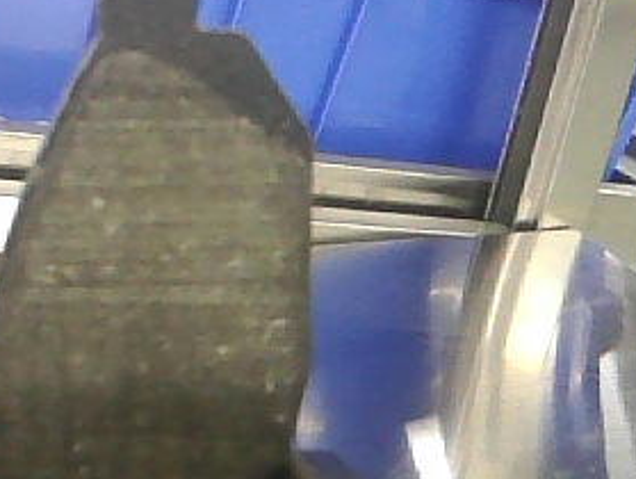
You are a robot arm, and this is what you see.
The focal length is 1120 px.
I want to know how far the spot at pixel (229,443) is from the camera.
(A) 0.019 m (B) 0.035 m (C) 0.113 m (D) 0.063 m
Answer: C
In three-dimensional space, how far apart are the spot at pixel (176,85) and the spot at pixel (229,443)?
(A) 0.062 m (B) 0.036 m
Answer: B
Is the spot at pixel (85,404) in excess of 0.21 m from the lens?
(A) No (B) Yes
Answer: A
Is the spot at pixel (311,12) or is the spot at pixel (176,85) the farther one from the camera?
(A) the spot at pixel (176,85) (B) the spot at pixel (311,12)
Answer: B
